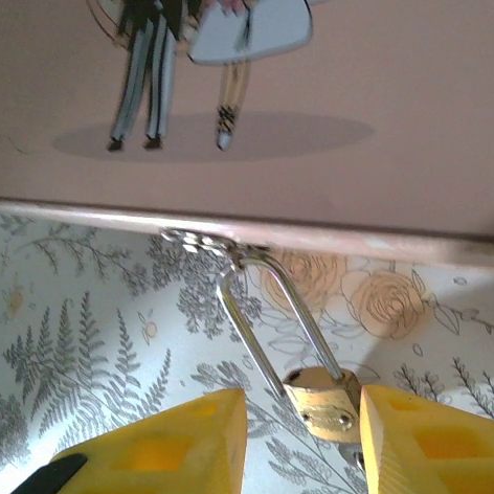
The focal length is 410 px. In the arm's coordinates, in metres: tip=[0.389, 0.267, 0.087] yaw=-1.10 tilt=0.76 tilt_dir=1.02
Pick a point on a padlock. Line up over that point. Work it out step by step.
Padlock: pixel (321, 403)
Where the gripper would land: (384, 374)
Offset right in the image ≈ -0.016 m
Offset up in the image ≈ -0.007 m
Image right, in the arm's axes = (cos(yaw), sin(yaw)) = (cos(-1.10), sin(-1.10)) = (0.454, -0.891)
Image up, in the arm's axes = (-sin(yaw), cos(yaw)) = (0.891, 0.454)
Move = offset right × image right + offset up × image up = -0.016 × (0.454, -0.891) + (-0.007) × (0.891, 0.454) = (-0.014, 0.011) m
Target = tip + move = (0.389, 0.267) + (-0.014, 0.011) = (0.375, 0.278) m
Distance to move = √((-0.014)² + 0.011²) = 0.018 m
Lined up before moving (within 0.02 m)? 0.018 < 0.02, so yes
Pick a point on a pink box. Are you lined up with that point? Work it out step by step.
Pink box: pixel (431, 157)
Where the gripper would land: (384, 374)
Offset right in the image ≈ 0.034 m
Offset up in the image ≈ 0.048 m
Image right, in the arm's axes = (cos(yaw), sin(yaw)) = (cos(-1.10), sin(-1.10)) = (0.454, -0.891)
Image up, in the arm's axes = (-sin(yaw), cos(yaw)) = (0.891, 0.454)
Move = offset right × image right + offset up × image up = 0.034 × (0.454, -0.891) + 0.048 × (0.891, 0.454) = (0.058, -0.009) m
Target = tip + move = (0.389, 0.267) + (0.058, -0.009) = (0.447, 0.258) m
Distance to move = √(0.058² + (-0.009)²) = 0.059 m
Lined up (within 0.02 m)? 0.059 ≥ 0.02, so no
